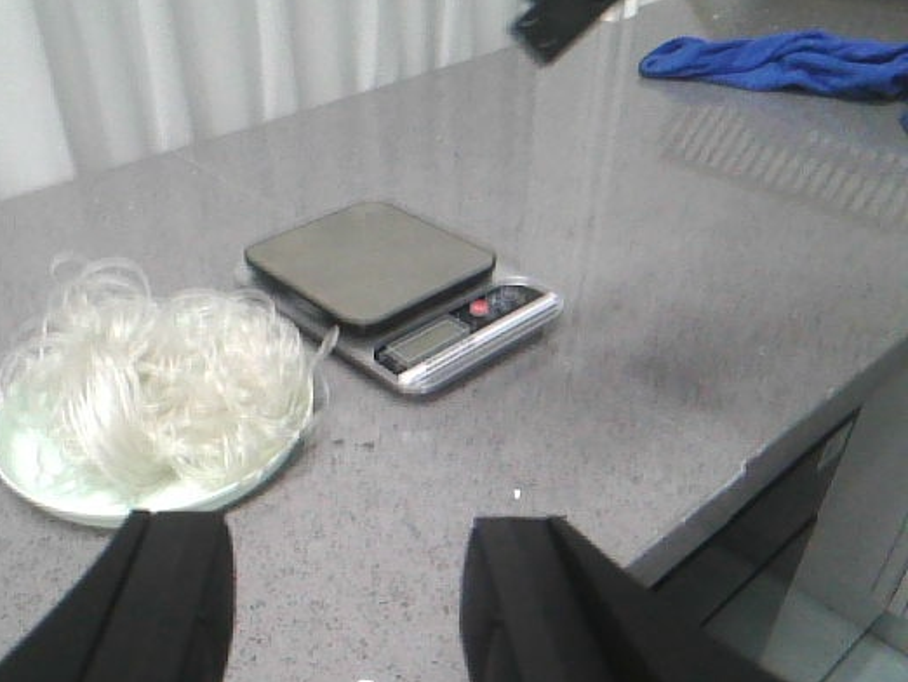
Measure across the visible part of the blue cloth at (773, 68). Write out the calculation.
True size ≈ 6.1 cm
Edges: (772, 89), (777, 36)
Apparent size = √((777 - 772)² + (89 - 36)²) = 53 px
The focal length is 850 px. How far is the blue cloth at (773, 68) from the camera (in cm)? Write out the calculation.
Depth = focal length × true size / apparent size = 850 × 6.1 / 53 = 97.8 cm
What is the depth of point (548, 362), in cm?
54.6
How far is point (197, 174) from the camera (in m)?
0.817
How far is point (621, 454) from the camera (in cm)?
47.5
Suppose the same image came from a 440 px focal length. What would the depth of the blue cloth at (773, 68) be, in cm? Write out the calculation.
Depth = focal length × true size / apparent size = 440 × 6.1 / 53 = 50.6 cm
